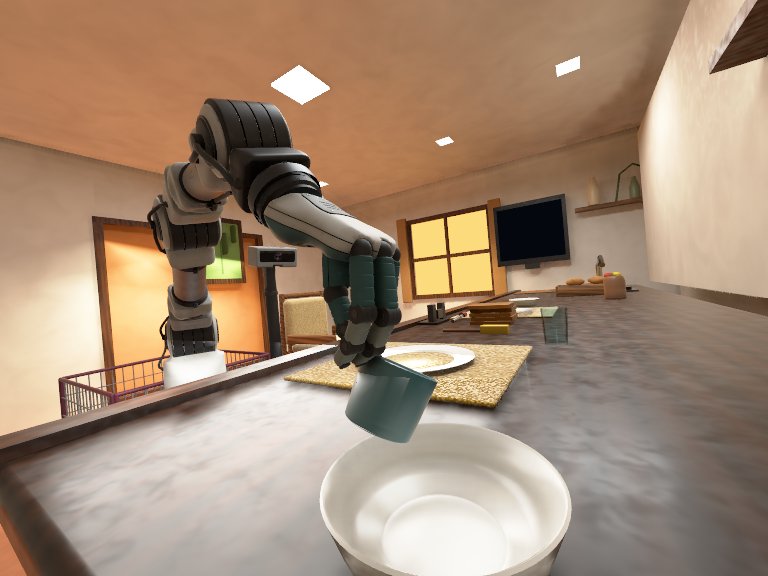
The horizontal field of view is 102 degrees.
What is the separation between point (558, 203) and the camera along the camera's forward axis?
175.94 inches

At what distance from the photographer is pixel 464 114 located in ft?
11.218

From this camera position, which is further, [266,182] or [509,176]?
[509,176]

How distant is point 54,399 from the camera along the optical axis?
10.769 ft

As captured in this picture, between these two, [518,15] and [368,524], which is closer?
[368,524]

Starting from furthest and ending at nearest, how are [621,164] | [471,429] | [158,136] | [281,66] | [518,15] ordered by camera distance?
[621,164] > [158,136] > [281,66] > [518,15] > [471,429]

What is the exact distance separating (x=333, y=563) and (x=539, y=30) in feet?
10.601

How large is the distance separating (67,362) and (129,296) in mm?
954

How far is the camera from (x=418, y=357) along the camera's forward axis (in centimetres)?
82.2

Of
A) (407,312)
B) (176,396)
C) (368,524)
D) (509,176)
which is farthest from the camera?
(407,312)

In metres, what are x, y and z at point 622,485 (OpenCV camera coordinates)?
(0.223, 0.185, 0.291)

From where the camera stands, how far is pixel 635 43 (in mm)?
2553

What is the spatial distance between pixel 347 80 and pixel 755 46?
2.484 metres

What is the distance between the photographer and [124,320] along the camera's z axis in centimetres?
394.8

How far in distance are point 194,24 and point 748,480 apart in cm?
303.1

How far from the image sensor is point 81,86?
8.227ft

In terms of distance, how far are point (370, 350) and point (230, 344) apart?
18.170 ft

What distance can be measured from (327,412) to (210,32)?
2730mm

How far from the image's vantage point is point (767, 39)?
105.0cm

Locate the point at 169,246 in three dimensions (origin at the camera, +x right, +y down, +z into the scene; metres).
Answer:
(-0.393, -0.076, 0.569)

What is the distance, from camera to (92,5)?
1.854 m

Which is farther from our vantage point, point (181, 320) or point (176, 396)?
point (181, 320)

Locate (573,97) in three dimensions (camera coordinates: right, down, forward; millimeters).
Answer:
(1994, -2004, 3267)
